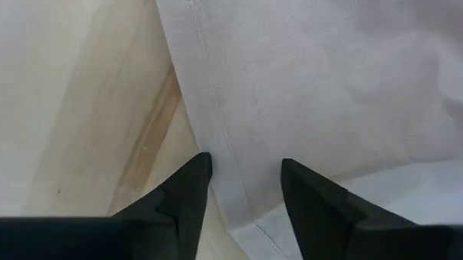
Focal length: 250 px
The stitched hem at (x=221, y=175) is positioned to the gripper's left.
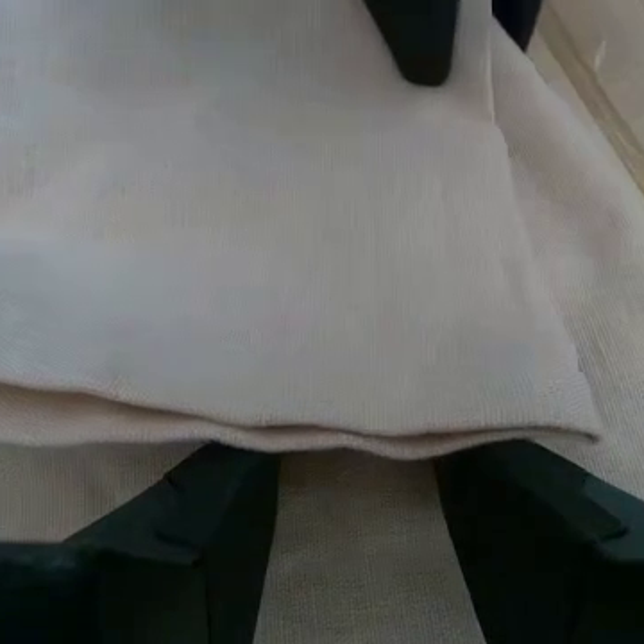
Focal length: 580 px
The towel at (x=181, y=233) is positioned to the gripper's left.
